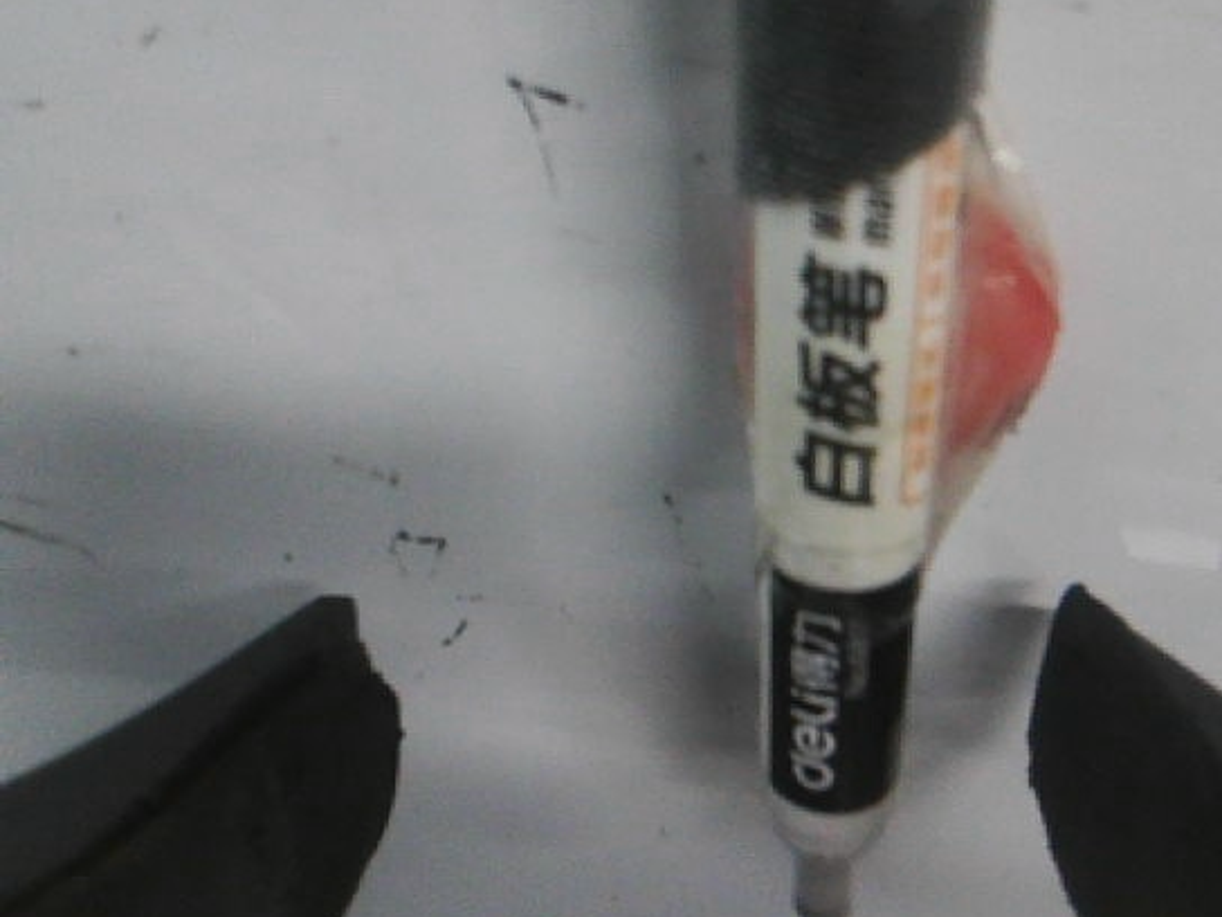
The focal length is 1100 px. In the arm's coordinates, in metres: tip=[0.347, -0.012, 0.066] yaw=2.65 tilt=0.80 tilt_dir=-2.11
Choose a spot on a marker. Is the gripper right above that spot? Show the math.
Marker: pixel (854, 506)
Where the gripper would land: (701, 780)
Gap right in the image ≈ 0.007 m
Gap up in the image ≈ 0.013 m
Image right, in the arm's axes = (cos(yaw), sin(yaw)) = (cos(2.65), sin(2.65)) = (-0.882, 0.472)
Image up, in the arm's axes = (-sin(yaw), cos(yaw)) = (-0.472, -0.882)
Move = gap right × image right + gap up × image up = 0.007 × (-0.882, 0.472) + 0.013 × (-0.472, -0.882) = (-0.012, -0.008) m
New position = tip + move = (0.347, -0.012) + (-0.012, -0.008) = (0.335, -0.020) m
Length of the move = √((-0.012)² + (-0.008)²) = 0.014 m
Lined up (within 0.02 m)? 0.014 < 0.02, so yes
